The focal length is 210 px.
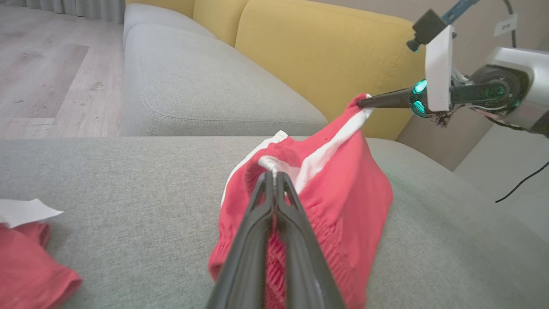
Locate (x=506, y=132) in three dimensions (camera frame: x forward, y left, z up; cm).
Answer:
(75.8, -88.9, 11.9)

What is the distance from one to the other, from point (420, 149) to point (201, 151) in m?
0.842

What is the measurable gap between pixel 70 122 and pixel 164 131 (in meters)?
0.718

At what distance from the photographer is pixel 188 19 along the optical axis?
1.746 meters

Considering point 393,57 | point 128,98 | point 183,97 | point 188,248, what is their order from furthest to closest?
point 393,57
point 128,98
point 183,97
point 188,248

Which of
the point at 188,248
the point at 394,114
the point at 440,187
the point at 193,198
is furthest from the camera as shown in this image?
the point at 394,114

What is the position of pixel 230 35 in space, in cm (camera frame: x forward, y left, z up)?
(141.2, 30.4, 87.3)

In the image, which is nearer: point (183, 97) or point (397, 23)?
point (183, 97)

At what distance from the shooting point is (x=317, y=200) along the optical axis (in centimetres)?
15.2

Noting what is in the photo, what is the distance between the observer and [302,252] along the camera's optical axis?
0.211 feet

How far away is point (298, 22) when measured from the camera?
87.1 cm

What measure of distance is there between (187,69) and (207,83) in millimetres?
98

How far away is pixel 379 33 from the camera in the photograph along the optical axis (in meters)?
0.606

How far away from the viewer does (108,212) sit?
0.165 metres

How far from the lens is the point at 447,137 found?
28.65 inches

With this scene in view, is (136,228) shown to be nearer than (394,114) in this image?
Yes

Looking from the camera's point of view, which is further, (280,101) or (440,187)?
(280,101)

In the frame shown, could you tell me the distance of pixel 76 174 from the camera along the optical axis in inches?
7.49

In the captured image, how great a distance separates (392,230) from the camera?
24.4cm

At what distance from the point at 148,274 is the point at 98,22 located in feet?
10.981

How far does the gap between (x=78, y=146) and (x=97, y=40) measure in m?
2.255

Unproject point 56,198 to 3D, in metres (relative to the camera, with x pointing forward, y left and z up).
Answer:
(0.162, 0.178, -0.029)

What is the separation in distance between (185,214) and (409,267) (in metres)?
0.225
